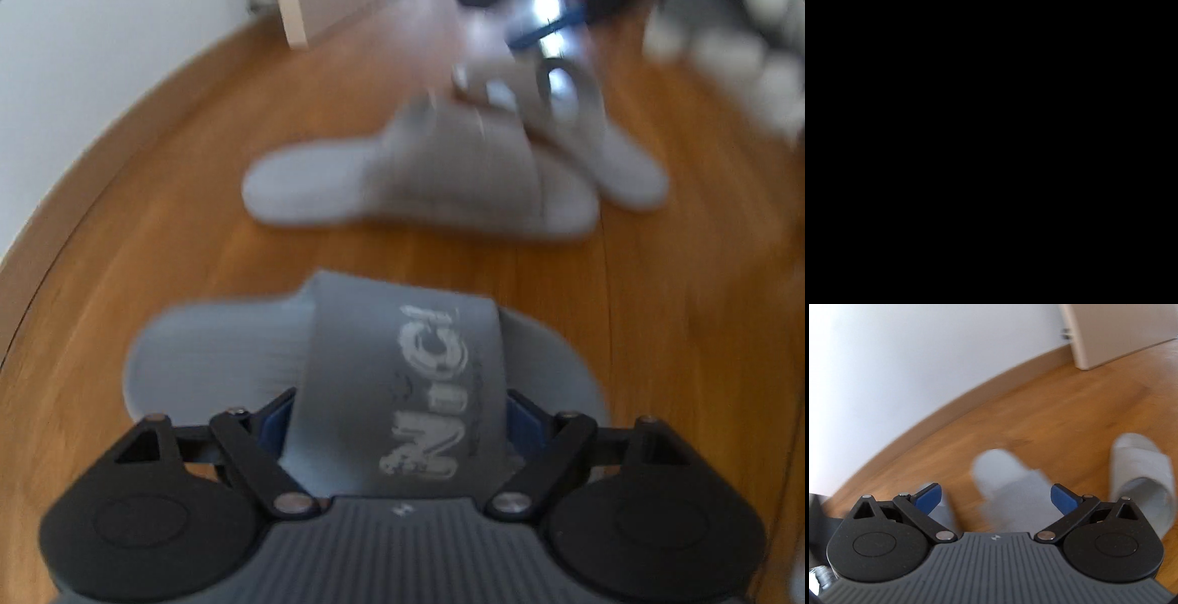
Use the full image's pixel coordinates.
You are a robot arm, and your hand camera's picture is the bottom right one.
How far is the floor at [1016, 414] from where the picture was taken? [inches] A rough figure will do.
~17 in
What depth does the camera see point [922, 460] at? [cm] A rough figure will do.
~48 cm
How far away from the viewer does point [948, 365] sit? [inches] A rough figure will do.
~19 in
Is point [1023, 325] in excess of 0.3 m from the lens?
Yes
